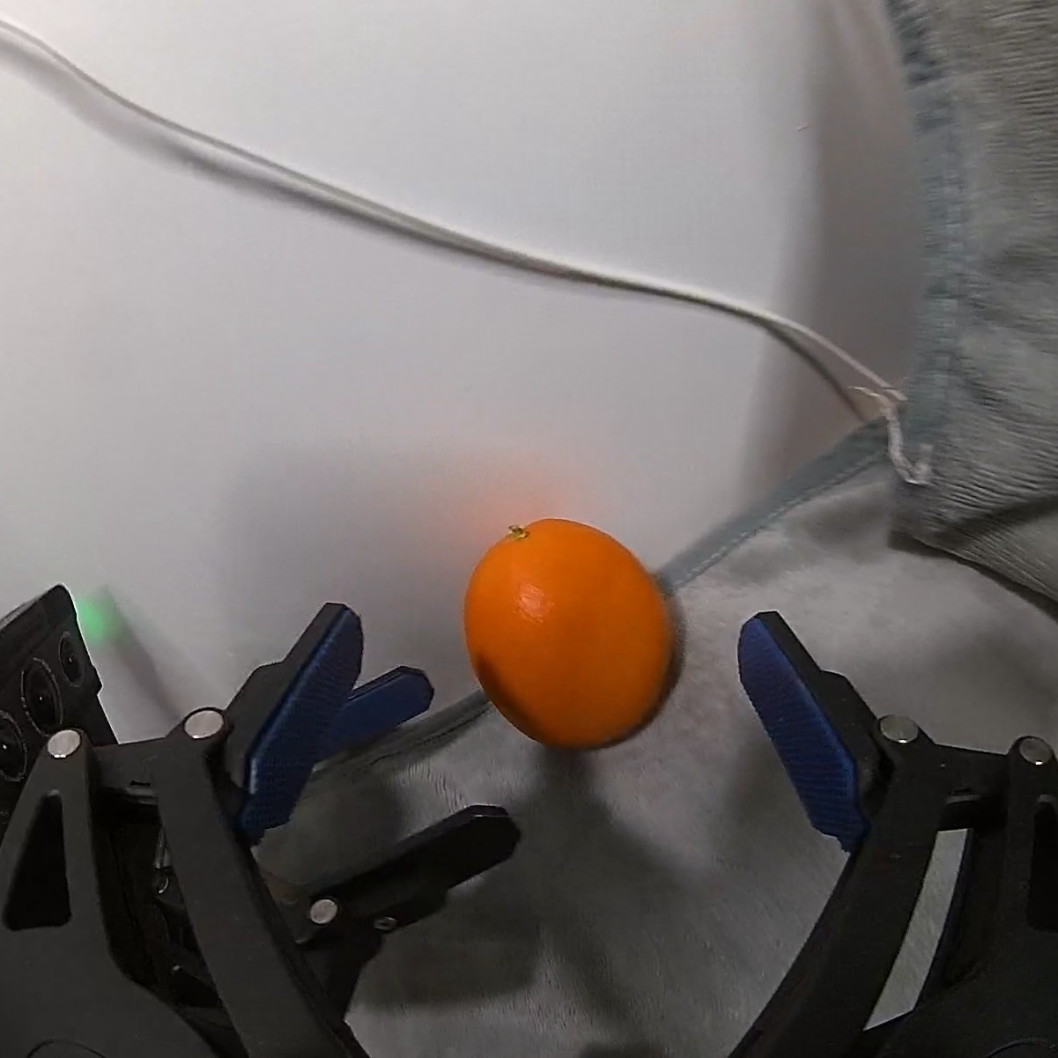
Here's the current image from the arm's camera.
Question: How broad is the orange (centimeters)? Tell me briefly.
Answer: About 6.4 cm.

Question: Camera distance of the orange (centimeters)? Tell me briefly.
Answer: Somewhere near 15.5 cm.

